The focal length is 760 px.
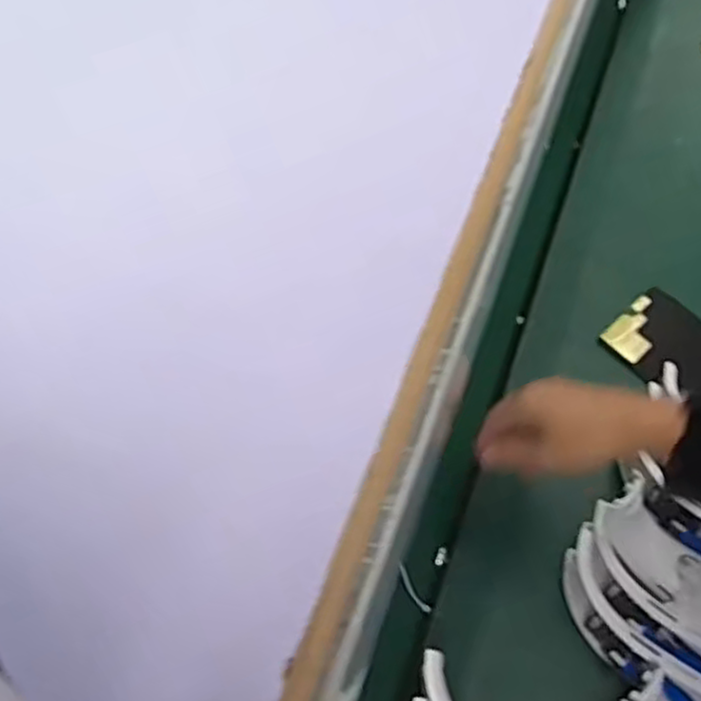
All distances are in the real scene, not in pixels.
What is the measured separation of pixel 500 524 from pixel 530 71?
46.0 centimetres

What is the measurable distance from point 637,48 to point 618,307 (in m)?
0.39

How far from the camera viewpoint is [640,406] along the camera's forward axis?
0.43 metres

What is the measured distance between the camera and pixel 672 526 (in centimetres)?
56.8

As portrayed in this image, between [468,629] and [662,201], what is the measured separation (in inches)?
19.80

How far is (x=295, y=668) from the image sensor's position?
134 mm

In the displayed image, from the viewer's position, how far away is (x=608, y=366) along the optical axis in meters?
0.67

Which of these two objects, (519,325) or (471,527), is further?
(519,325)

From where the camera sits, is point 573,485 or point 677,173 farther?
point 677,173

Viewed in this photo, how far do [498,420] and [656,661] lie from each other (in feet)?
0.67

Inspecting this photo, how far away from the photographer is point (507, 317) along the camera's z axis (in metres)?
0.73

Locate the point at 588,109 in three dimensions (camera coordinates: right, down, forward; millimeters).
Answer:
(275, -274, 870)

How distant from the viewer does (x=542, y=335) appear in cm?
70.7

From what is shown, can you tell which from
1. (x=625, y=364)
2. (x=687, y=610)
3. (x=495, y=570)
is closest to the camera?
(x=687, y=610)

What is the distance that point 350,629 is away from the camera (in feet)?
0.50

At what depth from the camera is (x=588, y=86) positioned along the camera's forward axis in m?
0.89

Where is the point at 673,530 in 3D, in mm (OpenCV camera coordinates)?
(259, 143, 567)

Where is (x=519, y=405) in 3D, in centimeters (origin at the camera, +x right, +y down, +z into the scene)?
(11.3, 3.7, 49.1)

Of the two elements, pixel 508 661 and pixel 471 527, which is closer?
pixel 508 661

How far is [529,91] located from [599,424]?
0.28m

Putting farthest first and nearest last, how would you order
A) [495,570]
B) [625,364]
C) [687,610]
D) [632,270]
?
[632,270]
[625,364]
[495,570]
[687,610]

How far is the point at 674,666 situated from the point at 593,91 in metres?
0.66

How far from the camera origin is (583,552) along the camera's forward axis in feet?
1.79
